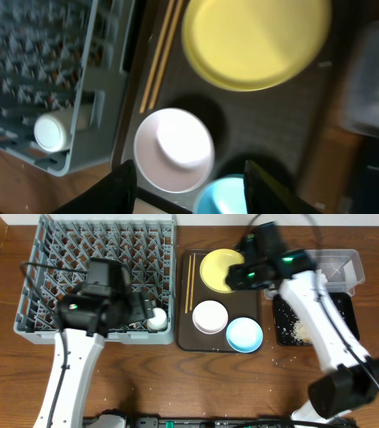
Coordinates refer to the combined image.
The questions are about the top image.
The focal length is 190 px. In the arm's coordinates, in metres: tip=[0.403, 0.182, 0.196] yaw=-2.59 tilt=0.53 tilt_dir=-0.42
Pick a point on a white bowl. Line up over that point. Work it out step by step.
White bowl: pixel (173, 149)
Where the gripper would land: (231, 129)
Gap right in the picture ≈ -0.093 m
Gap up in the picture ≈ -0.036 m
Picture right, in the arm's axes = (cos(yaw), sin(yaw)) = (cos(-2.59), sin(-2.59)) = (-0.852, -0.524)
Picture up, in the arm's axes = (-sin(yaw), cos(yaw)) = (0.524, -0.852)
Move = gap right * picture right + gap up * picture up = -0.093 * (-0.852, -0.524) + (-0.036) * (0.524, -0.852) = (0.060, 0.079) m
New position = tip + move = (0.403, 0.182) + (0.060, 0.079) = (0.463, 0.261) m
Distance to move = sqrt(0.060^2 + 0.079^2) = 0.099 m
Lined up already (within 0.02 m)? 0.099 >= 0.02, so no
